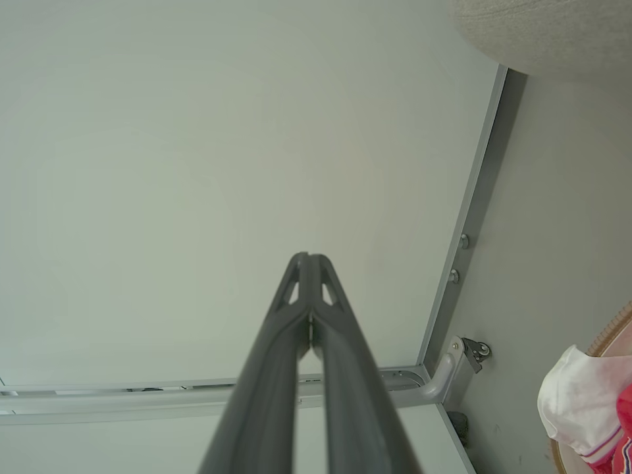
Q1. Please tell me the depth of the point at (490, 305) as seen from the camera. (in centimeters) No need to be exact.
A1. It's 76 cm away.

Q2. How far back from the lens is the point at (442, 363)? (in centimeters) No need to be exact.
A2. 80 cm, roughly.

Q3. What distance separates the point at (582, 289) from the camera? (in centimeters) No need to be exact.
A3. Approximately 53 cm.

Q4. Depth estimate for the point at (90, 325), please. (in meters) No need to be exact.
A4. Looks like 0.75 m.

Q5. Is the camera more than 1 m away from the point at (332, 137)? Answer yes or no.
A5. no

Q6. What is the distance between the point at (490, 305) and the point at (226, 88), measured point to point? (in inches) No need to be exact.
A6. About 29 in, straight-line.

